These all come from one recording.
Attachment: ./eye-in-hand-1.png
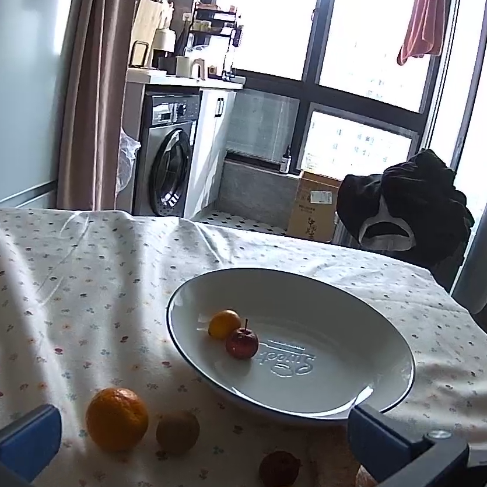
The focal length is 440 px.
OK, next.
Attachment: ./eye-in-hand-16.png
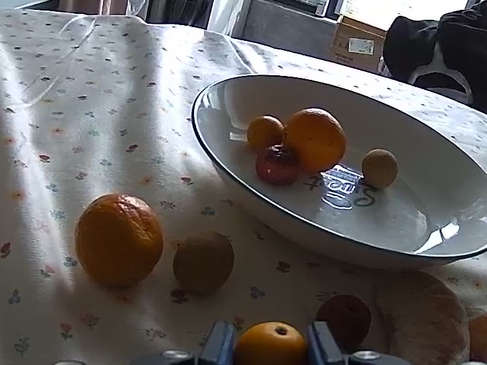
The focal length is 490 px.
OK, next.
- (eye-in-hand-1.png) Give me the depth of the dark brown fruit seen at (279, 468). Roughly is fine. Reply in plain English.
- The dark brown fruit seen at (279, 468) sits 0.24 m from the camera.
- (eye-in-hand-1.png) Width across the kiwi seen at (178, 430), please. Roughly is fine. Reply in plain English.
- The real width of the kiwi seen at (178, 430) is roughly 0.03 m.
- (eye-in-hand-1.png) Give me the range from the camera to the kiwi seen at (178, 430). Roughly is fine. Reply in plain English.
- From where the picture was taken, the kiwi seen at (178, 430) is about 0.26 m away.
